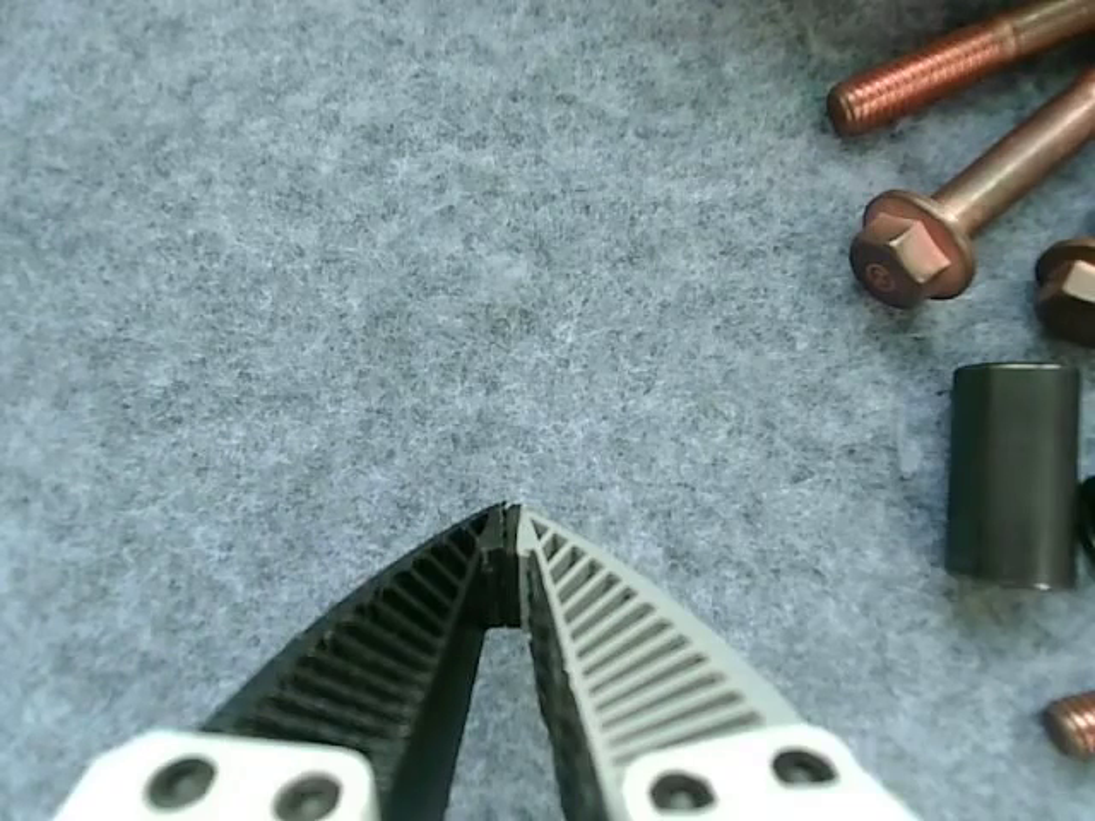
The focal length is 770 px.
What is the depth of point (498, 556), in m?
0.116
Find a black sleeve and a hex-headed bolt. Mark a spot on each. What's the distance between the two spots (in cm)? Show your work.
Black sleeve: at (1012, 471), depth ≈ 11.7 cm
Hex-headed bolt: at (916, 247), depth ≈ 12.0 cm
Difference in the image plane ≈ 3.7 cm
Depth difference = 12.0 - 11.7 = 0.3 cm
Total distance = sqrt(difference in the image plane^2 + depth difference^2) = sqrt(3.7^2 + 0.3^2) = 3.7 cm
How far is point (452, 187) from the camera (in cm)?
13.6
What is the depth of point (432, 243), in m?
0.136
